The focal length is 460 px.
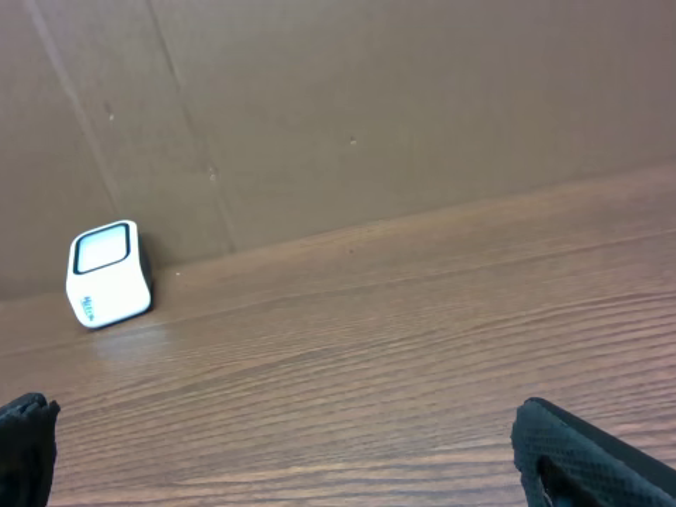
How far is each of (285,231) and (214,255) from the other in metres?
0.11

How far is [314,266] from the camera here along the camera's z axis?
553 millimetres

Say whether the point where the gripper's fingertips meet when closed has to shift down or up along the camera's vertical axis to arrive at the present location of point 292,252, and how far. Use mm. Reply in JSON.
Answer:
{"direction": "up", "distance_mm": 35}

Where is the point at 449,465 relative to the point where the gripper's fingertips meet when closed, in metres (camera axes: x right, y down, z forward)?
(0.077, 0.095, 0.191)

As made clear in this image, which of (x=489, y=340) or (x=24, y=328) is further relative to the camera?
(x=24, y=328)

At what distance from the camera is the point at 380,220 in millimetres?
633

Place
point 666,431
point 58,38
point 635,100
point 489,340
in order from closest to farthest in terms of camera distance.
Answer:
point 666,431 → point 489,340 → point 58,38 → point 635,100

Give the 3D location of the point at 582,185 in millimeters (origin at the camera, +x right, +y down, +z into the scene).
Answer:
(303, -85, 598)

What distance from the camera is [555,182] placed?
2.014ft

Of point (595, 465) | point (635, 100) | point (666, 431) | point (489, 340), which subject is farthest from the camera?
point (635, 100)

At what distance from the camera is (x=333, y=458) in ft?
1.00

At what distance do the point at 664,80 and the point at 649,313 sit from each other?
1.114ft

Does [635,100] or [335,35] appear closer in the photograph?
[335,35]

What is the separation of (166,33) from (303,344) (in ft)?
1.29

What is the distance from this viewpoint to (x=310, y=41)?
1.730 feet

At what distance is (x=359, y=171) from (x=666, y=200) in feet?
1.10

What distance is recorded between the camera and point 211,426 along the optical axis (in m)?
0.35

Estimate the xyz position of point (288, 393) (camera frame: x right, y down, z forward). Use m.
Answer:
(-0.041, 0.114, 0.368)

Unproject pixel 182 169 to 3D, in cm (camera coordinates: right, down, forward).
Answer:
(-20.9, -11.2, 59.5)

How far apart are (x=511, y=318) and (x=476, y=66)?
1.023ft

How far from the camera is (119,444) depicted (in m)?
0.35

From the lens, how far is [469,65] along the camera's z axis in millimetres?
545

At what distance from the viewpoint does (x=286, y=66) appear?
539mm

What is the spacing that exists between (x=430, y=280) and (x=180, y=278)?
33.4cm

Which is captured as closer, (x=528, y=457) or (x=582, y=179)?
(x=528, y=457)

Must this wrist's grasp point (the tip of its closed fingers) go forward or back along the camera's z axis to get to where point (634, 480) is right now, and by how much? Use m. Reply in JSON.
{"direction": "back", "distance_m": 0.027}

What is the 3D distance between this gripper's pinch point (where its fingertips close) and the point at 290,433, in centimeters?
25.6
